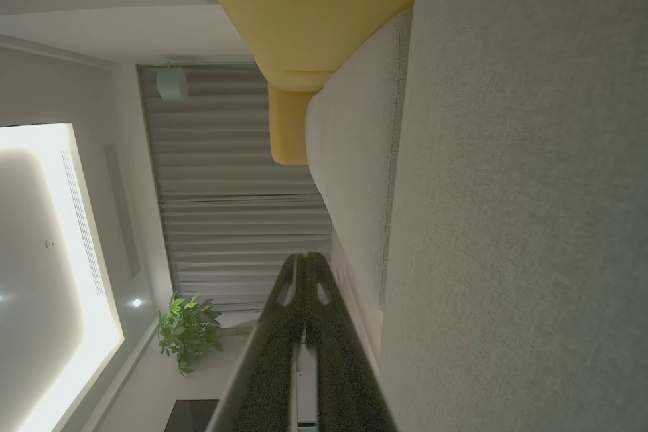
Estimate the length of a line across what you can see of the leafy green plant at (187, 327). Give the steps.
Physical span ≈ 77.2 cm
Opposite edges: (186, 298), (191, 372)
Span in pixels = sqrt((191 - 186)^2 + (372 - 298)^2) = 74 px
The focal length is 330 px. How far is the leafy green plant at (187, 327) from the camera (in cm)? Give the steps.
Depth = focal length * physical span / span in pixels = 330 * 77.2 / 74 = 344.3 cm
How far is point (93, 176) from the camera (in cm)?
310.9
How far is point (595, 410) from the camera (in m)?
0.13
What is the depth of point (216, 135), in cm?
361.0
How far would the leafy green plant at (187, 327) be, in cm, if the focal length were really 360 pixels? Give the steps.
Depth = focal length * physical span / span in pixels = 360 * 77.2 / 74 = 375.6 cm
